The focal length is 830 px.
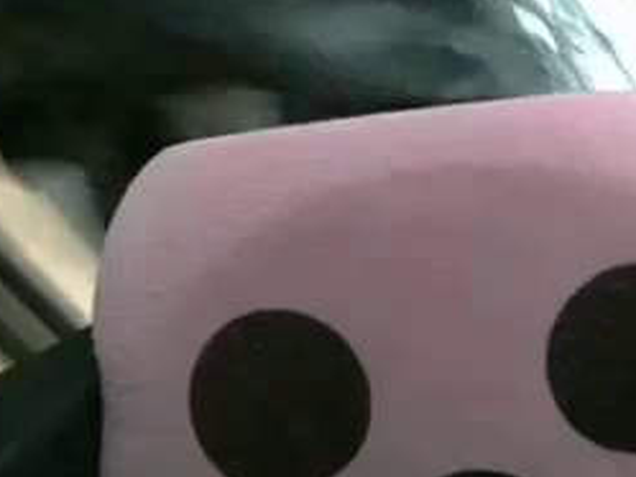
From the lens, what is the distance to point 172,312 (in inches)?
3.21

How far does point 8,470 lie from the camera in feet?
0.225

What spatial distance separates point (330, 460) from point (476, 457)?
1.3 cm

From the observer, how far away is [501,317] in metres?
0.075

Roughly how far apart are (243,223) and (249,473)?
2.3 centimetres

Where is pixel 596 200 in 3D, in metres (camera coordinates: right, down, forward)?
(0.026, -0.004, 0.074)

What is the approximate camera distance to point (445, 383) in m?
0.076

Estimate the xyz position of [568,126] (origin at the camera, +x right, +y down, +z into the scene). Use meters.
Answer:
(0.024, -0.011, 0.077)

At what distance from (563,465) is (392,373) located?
0.057 ft

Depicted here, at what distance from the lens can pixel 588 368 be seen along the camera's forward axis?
0.242ft

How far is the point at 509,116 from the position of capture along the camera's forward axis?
7.9cm

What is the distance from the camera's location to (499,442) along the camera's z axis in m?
0.075

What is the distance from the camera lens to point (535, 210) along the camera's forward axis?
2.97 inches
